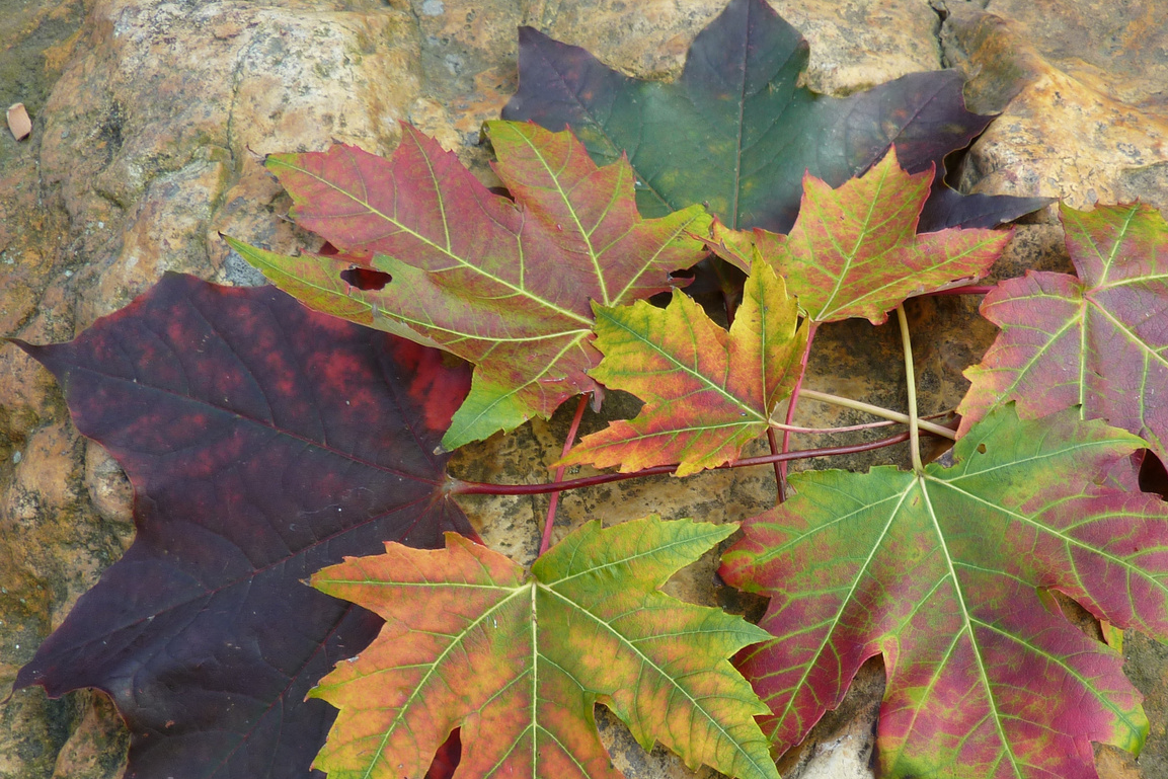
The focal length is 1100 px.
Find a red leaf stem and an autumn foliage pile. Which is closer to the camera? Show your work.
Red leaf stem: at (667, 468), depth ≈ 30.9 cm
Autumn foliage pile: at (590, 612), depth ≈ 26.1 cm
Compare the depths: 26.1 < 30.9
Closer to the camera: autumn foliage pile
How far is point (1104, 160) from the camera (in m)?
0.354
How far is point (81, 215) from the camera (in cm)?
35.7
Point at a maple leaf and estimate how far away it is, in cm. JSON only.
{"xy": [232, 560], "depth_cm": 28.4}
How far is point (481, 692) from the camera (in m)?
0.259
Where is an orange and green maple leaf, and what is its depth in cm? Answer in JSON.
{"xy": [984, 621], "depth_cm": 26.5}
